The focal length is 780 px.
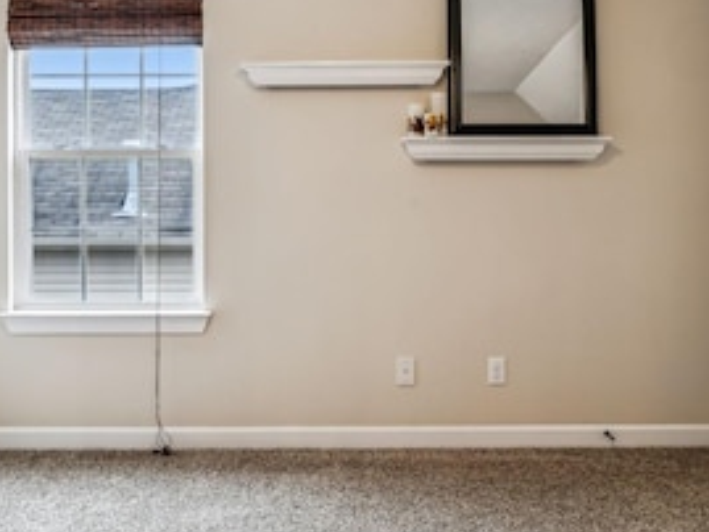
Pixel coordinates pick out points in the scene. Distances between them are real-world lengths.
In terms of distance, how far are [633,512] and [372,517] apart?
951 millimetres

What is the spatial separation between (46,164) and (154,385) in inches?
45.1

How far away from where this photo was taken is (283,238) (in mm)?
3557

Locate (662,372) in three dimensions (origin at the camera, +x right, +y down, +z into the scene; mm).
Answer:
(1411, 477, 3617)

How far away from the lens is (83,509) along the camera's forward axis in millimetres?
2955

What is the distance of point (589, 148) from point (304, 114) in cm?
128

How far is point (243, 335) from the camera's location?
3.59 metres

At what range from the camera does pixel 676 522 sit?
111 inches

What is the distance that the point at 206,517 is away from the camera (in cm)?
289

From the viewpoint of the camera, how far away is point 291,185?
3.53 metres

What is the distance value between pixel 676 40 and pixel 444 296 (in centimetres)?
157

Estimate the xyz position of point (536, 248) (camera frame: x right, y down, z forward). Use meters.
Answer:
(0.83, -0.09, 3.56)

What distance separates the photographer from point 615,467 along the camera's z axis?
336 cm

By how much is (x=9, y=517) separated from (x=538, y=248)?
241 centimetres

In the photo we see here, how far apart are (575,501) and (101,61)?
109 inches

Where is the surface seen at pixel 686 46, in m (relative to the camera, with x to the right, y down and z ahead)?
(1.51, -1.01, 3.49)

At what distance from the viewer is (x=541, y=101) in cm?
345

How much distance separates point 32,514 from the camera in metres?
2.91
